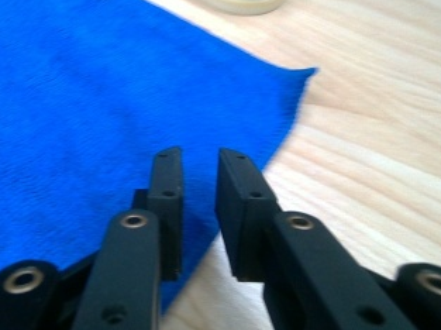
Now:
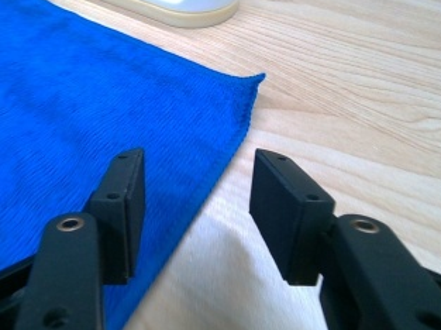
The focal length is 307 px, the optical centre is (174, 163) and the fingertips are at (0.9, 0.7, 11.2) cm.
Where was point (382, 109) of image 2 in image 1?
[425, 117]
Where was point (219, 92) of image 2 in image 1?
[267, 83]
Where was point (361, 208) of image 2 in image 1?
[400, 211]
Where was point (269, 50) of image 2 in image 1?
[315, 45]
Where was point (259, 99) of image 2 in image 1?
[305, 94]
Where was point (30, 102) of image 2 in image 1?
[77, 71]
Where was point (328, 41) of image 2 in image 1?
[375, 43]
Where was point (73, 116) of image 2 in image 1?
[122, 91]
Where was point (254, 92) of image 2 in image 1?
[303, 86]
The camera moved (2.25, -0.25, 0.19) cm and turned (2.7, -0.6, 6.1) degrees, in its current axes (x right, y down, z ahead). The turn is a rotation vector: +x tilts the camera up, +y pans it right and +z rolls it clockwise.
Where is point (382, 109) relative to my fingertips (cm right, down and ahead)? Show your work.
Same point in image 1: (425, 117)
Lens distortion: small
With the camera's turn undone = (425, 117) rotated by (-2.7, 0.6, -6.1) degrees = (423, 105)
Disparity in x = 423 - 382 = 41 px
Pixels from centre = 423 - 174 = 249 px
Depth = (focal length · move right - pixels from centre · move ahead) / disparity = (307 · 2.25 - 249 · 0.19) / 41 = (690.75 - 47.31) / 41 = 643.44 / 41 = 15.7 cm
Right of the camera ≈ 10.8 cm
Down from the camera ≈ -2.8 cm
Offset = (right, down, depth) - fingertips = (10.8, -2.8, 15.7) - (0.9, 0.7, 11.2) = (9.9, -3.5, 4.5) cm
If I closed now, would that point be between the fingertips? no
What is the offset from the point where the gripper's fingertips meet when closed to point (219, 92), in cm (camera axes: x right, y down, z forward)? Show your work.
Same point in image 1: (267, 83)
Lens distortion: small
With the camera's turn undone = (267, 83) rotated by (-2.7, 0.6, -6.1) degrees = (261, 89)
Disparity in x = 261 - 219 = 42 px
Pixels from centre = 261 - 174 = 87 px
Depth = (focal length · move right - pixels from centre · move ahead) / disparity = (307 · 2.25 - 87 · 0.19) / 42 = (690.75 - 16.53) / 42 = 674.22 / 42 = 16.1 cm
Right of the camera = (x - centre x) · depth / focal length = (219 - 174) · 16.1 / 307 = 2.4 cm
Down from the camera = (y - centre y) · depth / focal length = (92 - 163) · 16.1 / 307 = -3.7 cm
Offset = (right, down, depth) - fingertips = (2.4, -3.7, 16.1) - (0.9, 0.7, 11.2) = (1.5, -4.4, 4.9) cm
If I closed now, would that point be between the fingertips? no
